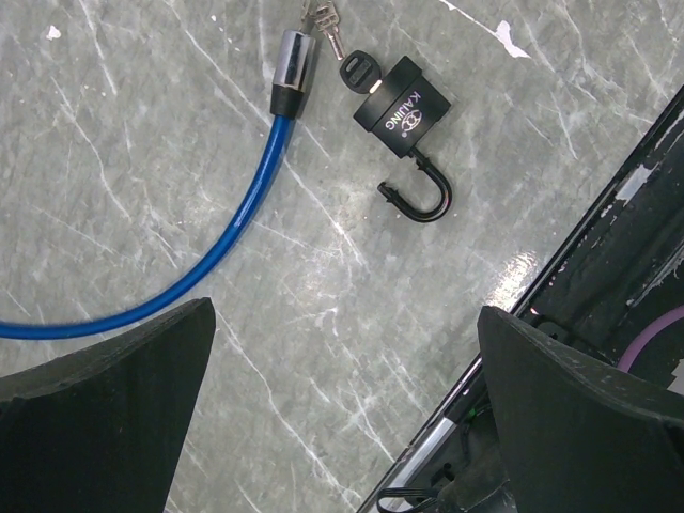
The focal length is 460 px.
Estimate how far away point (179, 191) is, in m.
0.382
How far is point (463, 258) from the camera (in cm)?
36.6
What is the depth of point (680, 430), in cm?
5.5
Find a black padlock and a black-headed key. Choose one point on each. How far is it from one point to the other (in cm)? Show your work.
Black padlock: at (404, 107), depth ≈ 32.5 cm
Black-headed key: at (353, 71), depth ≈ 33.3 cm
Difference across the image ≈ 4.6 cm
Depth difference = 33.3 - 32.5 = 0.8 cm
Total distance = √(difference across the image² + depth difference²) = √(4.6² + 0.8²) = 4.7 cm
